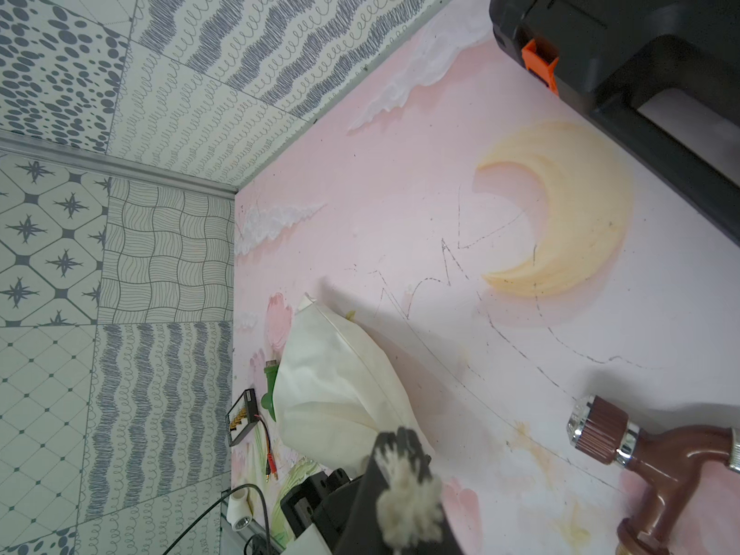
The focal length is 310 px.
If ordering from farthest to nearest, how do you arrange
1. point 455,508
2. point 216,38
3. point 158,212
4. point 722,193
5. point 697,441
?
point 158,212 > point 216,38 > point 455,508 > point 697,441 > point 722,193

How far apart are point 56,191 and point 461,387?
88.4cm

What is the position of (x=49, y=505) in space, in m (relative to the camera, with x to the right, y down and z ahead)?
(-0.588, 0.392, 0.631)

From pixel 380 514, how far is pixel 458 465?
1.001 ft

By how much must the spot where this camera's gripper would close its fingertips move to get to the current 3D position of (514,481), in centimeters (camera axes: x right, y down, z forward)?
(12.6, 12.6, 18.3)

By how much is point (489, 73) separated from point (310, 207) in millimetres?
359

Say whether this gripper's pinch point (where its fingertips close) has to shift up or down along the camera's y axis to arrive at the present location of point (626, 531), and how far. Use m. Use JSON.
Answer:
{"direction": "down", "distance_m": 0.112}

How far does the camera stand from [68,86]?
1.758 feet

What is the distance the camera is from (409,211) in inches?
15.44

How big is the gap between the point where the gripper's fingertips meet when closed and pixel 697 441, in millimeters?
215

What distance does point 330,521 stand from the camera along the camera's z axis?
229mm

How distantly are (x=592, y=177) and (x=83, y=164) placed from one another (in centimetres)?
95.5

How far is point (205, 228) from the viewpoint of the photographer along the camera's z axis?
0.878 m

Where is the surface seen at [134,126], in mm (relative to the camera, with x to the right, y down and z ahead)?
(-456, -276, 636)

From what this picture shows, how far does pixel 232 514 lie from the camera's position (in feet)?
2.229

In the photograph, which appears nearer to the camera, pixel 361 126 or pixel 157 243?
pixel 361 126

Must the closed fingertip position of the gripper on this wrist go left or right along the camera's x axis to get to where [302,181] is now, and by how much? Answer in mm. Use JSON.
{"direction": "left", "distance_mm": 135}

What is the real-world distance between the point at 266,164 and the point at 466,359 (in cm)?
66.1

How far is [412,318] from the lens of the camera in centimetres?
38.0

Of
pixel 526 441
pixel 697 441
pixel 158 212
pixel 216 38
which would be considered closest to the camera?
pixel 697 441

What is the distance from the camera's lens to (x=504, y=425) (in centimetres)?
28.8

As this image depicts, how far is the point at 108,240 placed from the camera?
74.3 cm

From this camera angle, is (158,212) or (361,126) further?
(158,212)

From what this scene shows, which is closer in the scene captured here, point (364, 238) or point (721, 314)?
point (721, 314)

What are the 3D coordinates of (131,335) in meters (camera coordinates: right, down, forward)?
(-0.532, 0.119, 0.744)

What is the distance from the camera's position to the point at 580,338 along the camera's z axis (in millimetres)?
243
